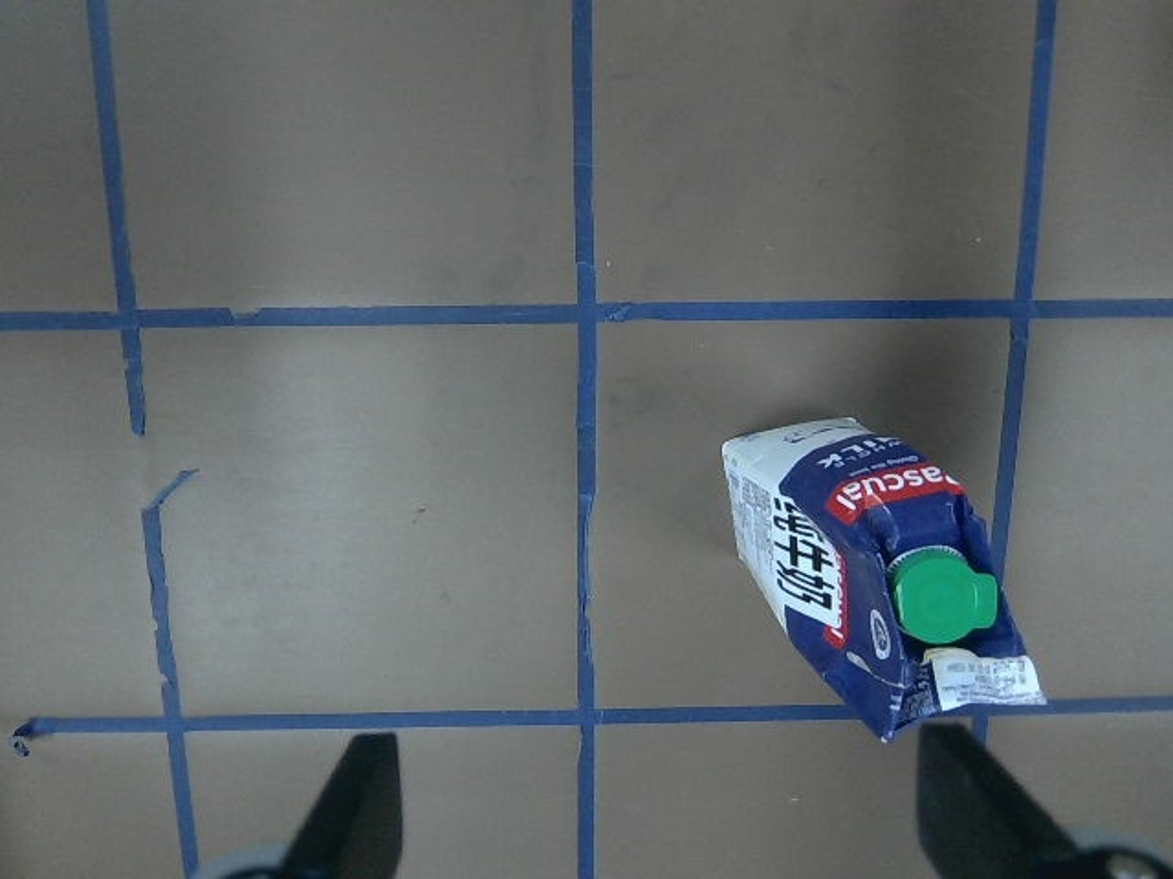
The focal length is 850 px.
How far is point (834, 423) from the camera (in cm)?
45.1
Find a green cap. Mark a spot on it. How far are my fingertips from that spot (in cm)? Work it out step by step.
Where the fingertips would meet: pixel (652, 746), depth ≈ 16.0 cm
Green cap: pixel (942, 599), depth ≈ 29.3 cm
Forward = object depth − fingertip depth = 29.3 − 16.0 = 13.3 cm
Right of the fingertips ≈ 10.9 cm
Down from the fingertips ≈ -0.3 cm
Distance = √(forward² + right² + down²) = √(13.3² + 10.9² + (-0.3)²) = 17.2 cm
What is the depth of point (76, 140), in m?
0.435
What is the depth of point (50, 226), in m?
0.443
